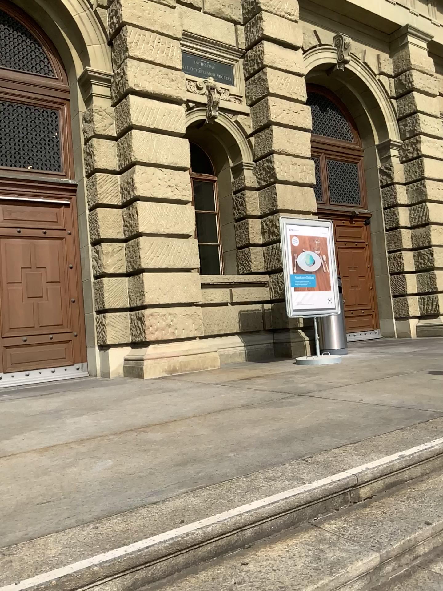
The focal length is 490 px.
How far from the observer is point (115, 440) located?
9.82 feet

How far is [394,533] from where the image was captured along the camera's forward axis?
1.85 meters

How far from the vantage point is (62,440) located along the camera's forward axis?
315 centimetres

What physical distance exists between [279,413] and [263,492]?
1.49 m

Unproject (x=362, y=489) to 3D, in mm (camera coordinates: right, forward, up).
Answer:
(632, 2195, -893)

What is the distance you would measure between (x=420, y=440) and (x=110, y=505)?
1510mm

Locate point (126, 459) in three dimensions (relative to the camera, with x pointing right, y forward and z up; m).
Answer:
(-0.49, 2.55, -0.88)

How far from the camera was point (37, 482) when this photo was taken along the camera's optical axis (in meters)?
2.30

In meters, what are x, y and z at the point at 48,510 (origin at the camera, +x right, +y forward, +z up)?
(-0.68, 1.93, -0.87)

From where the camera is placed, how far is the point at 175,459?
2.49 metres

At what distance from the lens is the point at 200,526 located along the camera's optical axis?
169 cm

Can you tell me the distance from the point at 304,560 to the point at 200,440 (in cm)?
121

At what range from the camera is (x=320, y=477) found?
81.7 inches

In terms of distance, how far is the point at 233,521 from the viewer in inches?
68.5

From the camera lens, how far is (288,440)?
2697 millimetres
